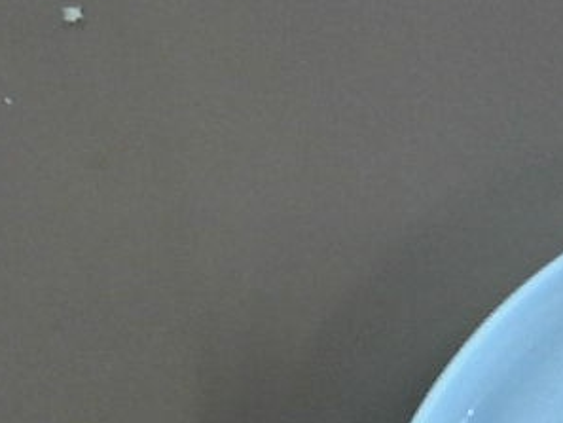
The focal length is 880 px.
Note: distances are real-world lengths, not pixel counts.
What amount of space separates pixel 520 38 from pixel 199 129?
0.069 m

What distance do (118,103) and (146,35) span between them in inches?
0.58

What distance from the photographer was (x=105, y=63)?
0.172m

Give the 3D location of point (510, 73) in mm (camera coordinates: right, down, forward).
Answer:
(47, -28, 182)

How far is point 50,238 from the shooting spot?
6.61 inches

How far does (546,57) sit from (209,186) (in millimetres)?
75

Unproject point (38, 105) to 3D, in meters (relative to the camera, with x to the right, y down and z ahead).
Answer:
(-0.047, -0.020, 0.170)

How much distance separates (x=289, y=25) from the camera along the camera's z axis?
0.177m

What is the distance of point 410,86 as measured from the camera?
0.587 ft

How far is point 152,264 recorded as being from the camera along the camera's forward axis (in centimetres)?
16.9

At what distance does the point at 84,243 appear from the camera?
0.168 metres

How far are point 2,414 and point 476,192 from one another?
0.101 meters

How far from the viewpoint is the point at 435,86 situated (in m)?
0.179

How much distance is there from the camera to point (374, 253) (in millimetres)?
175

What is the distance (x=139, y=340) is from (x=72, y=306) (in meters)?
0.014

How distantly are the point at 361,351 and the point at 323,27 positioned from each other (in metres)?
0.065

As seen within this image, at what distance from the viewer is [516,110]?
0.593 ft

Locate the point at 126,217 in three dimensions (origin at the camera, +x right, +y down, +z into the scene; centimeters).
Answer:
(-3.0, 0.1, 17.0)
